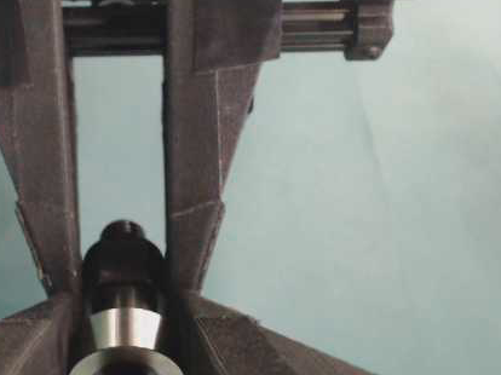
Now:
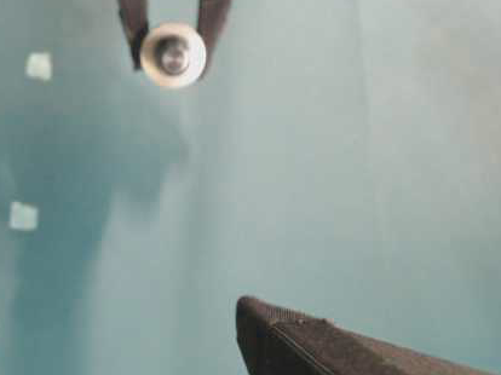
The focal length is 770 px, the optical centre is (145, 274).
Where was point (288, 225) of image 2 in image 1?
out of view
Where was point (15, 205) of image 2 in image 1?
out of view
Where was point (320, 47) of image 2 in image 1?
[341, 212]
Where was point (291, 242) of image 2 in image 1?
out of view
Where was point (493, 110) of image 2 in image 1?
out of view
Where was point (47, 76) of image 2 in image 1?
out of view
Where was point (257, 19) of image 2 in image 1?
[249, 182]
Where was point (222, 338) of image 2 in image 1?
out of view
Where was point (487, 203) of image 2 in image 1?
out of view
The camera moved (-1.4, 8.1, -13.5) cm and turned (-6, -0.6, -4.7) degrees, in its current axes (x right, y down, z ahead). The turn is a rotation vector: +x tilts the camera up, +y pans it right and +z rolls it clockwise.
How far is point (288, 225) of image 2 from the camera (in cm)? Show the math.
In image 1: out of view, so can't triangulate
Depth ≈ 38.8 cm
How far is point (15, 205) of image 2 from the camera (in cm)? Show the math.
In image 1: out of view, so can't triangulate
Depth ≈ 35.6 cm
